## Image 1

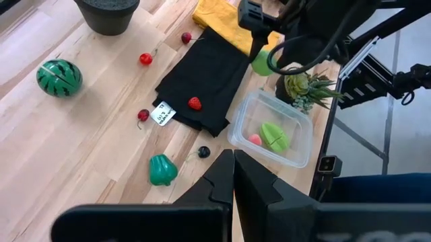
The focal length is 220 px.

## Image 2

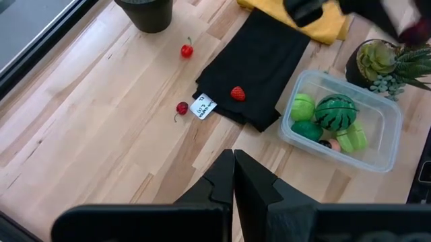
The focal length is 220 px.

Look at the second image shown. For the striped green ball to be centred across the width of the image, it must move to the left.
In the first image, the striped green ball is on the left.
